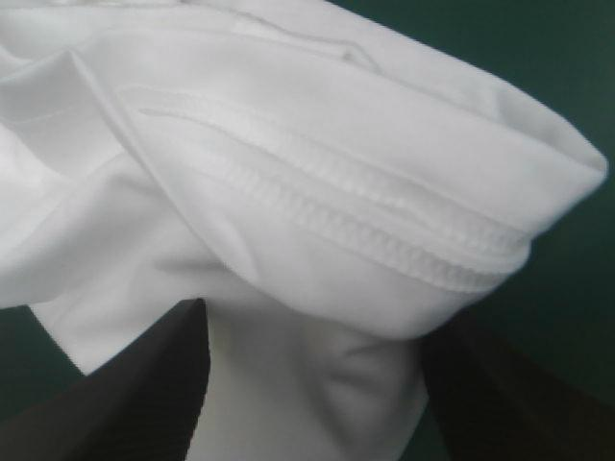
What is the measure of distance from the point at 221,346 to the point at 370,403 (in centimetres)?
4.2

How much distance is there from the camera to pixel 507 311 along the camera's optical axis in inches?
4.77

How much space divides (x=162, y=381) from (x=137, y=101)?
0.069 meters

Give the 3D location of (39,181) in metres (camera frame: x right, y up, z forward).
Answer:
(-0.074, 0.007, 0.132)

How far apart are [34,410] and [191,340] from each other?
1.48 inches

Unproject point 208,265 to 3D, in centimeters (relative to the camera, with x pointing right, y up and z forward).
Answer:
(-2.6, -1.5, 12.4)

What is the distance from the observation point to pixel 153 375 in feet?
0.282

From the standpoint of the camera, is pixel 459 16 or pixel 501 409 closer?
pixel 501 409

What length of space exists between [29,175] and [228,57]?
6.6cm

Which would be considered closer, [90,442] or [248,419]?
[90,442]

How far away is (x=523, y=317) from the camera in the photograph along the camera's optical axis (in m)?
0.119

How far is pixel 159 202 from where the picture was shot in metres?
0.125

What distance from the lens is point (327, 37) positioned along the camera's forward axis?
119 mm

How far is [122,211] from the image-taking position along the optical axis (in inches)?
4.96

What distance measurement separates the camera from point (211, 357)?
0.130m

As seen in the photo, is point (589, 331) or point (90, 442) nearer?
point (90, 442)

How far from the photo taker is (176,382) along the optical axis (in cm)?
9.8
